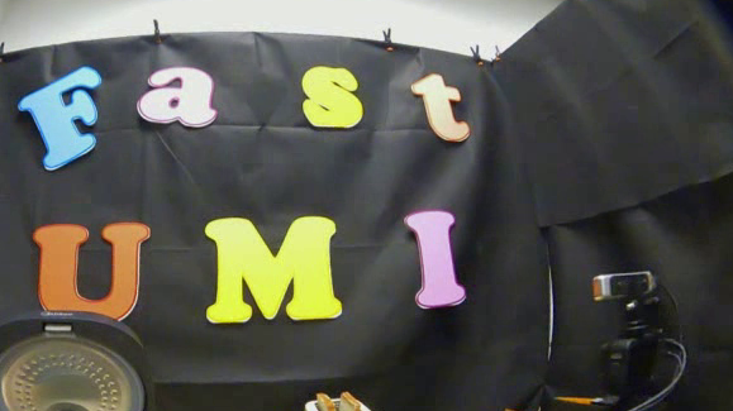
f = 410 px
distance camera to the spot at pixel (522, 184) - 112.7 centimeters.
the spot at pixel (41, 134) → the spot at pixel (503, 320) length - 134.0 centimeters.
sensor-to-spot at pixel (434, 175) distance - 111.3 centimeters.
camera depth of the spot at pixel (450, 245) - 104.2 centimeters.
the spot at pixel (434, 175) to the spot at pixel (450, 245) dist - 21.8 centimeters.
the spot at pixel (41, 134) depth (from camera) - 80.3 centimeters.
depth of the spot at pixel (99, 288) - 74.8 centimeters.
